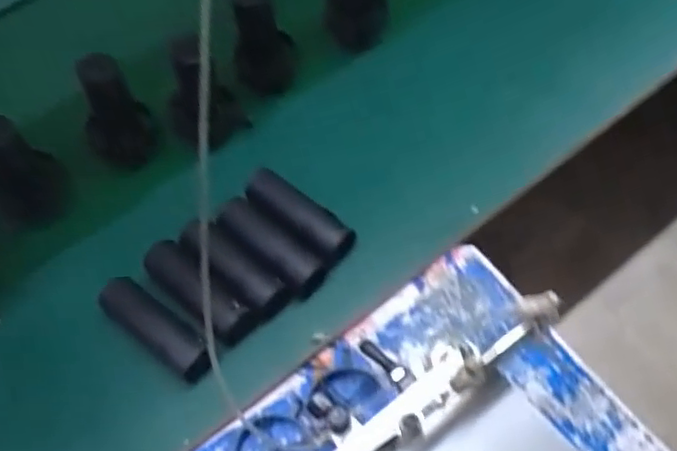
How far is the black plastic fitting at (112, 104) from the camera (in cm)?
88.7
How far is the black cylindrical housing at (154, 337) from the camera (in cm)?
80.4
